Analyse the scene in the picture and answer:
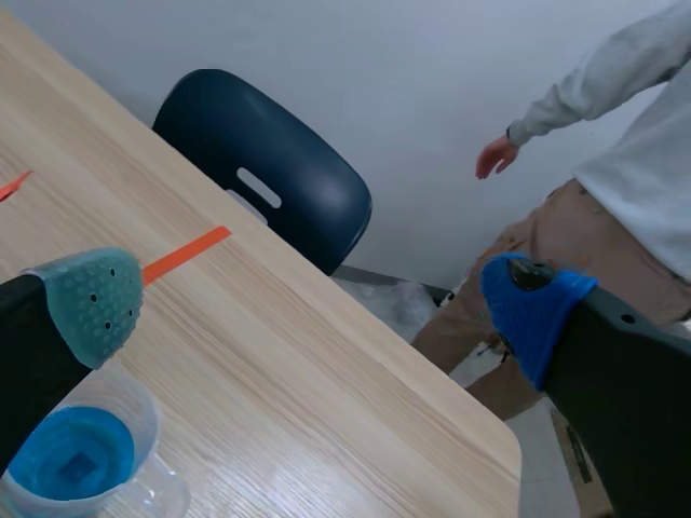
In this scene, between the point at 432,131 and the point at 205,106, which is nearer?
the point at 205,106

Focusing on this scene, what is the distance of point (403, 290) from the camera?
72.29 inches

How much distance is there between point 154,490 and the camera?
0.279m

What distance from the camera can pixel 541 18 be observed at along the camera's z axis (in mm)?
1108

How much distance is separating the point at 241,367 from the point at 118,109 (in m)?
0.451

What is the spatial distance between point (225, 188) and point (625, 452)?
80.9 cm

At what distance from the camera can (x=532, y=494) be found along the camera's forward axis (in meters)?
1.550

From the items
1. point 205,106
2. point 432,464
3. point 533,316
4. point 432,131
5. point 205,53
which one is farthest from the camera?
point 432,131

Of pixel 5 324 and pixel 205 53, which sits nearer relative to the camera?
pixel 5 324

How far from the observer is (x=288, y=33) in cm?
103.2

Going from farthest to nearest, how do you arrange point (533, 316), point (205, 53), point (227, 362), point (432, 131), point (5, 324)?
point (432, 131) > point (205, 53) > point (227, 362) > point (533, 316) > point (5, 324)

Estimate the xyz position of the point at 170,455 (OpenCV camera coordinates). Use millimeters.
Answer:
(-159, 174, 366)

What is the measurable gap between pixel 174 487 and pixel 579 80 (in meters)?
0.984

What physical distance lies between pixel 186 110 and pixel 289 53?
0.427 meters

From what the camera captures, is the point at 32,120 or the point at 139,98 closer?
the point at 32,120

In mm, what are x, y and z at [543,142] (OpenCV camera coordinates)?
(634, -378, 1391)

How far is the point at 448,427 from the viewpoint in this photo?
0.558m

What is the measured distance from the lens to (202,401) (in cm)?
41.2

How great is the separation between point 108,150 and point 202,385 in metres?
0.359

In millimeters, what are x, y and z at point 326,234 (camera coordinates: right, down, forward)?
(-45, -38, 736)

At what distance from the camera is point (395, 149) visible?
132.4cm

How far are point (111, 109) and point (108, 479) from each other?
1.736 feet

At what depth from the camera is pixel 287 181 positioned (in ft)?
2.489
